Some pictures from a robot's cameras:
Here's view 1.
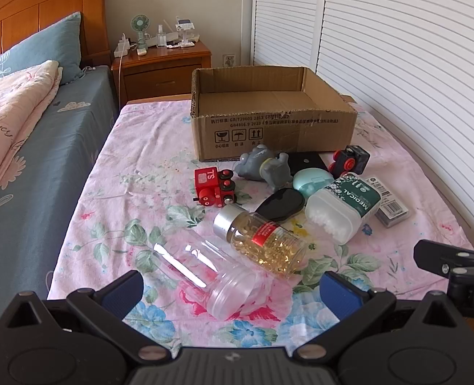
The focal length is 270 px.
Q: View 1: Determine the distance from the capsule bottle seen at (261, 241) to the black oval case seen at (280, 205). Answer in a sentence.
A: It comes to 0.086 m.
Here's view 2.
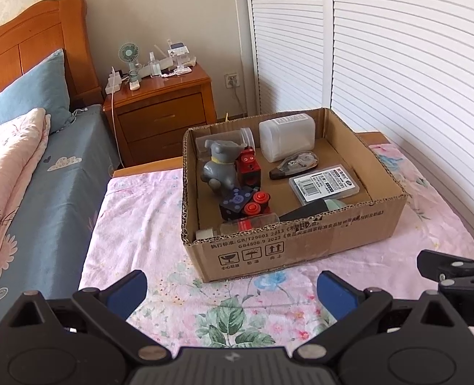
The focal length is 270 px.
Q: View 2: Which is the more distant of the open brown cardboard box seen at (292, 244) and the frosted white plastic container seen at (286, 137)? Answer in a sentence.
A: The frosted white plastic container is further.
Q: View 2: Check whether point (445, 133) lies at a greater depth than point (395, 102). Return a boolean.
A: False
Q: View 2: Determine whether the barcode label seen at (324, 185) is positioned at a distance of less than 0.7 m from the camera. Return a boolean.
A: True
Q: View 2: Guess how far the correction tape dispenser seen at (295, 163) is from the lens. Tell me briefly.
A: Estimated at 0.407 m.
